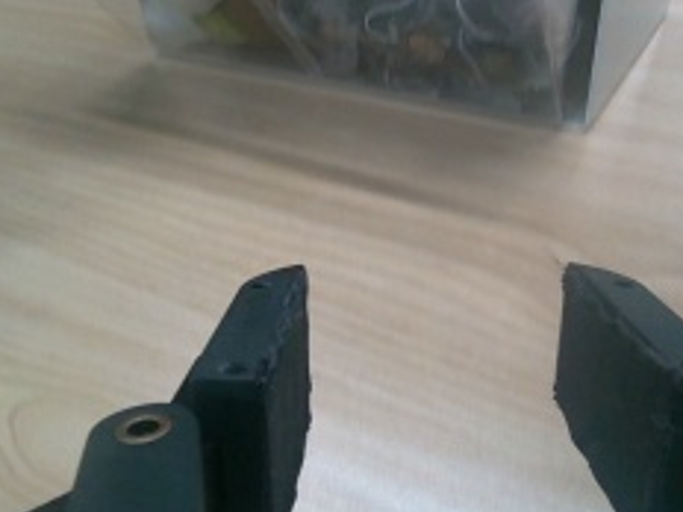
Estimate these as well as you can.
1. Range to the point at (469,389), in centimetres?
The camera is 17.6 centimetres from the point at (469,389).
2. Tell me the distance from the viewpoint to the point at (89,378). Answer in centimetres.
I'd say 20.6 centimetres.
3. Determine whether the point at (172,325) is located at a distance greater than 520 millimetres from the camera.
no
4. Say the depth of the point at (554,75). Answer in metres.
Looks like 0.234 metres.
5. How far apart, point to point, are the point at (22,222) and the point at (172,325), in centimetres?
I'd say 10.8 centimetres.
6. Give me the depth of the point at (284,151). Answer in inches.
Roughly 11.3 inches.
